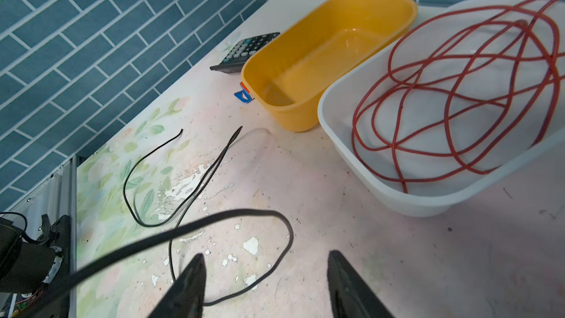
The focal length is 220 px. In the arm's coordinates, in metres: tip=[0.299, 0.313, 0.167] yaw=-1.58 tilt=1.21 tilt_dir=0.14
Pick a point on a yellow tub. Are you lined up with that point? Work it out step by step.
Yellow tub: at (361, 19)
Going straight down, the gripper lands at: (323, 303)
Offset right in the image ~ 0.144 m
Offset up in the image ~ 0.367 m
Image right, in the arm's axes = (cos(yaw), sin(yaw)) = (cos(-1.58), sin(-1.58)) = (-0.009, -1.000)
Image up, in the arm's axes = (-sin(yaw), cos(yaw)) = (1.000, -0.009)
Move = offset right * image right + offset up * image up = 0.144 * (-0.009, -1.000) + 0.367 * (1.000, -0.009) = (0.366, -0.147) m
Goal = tip + move = (0.299, 0.313) + (0.366, -0.147) = (0.665, 0.166) m
Length of the move = sqrt(0.366**2 + (-0.147)**2) = 0.394 m
Lined up (within 0.02 m)? 0.394 >= 0.02, so no
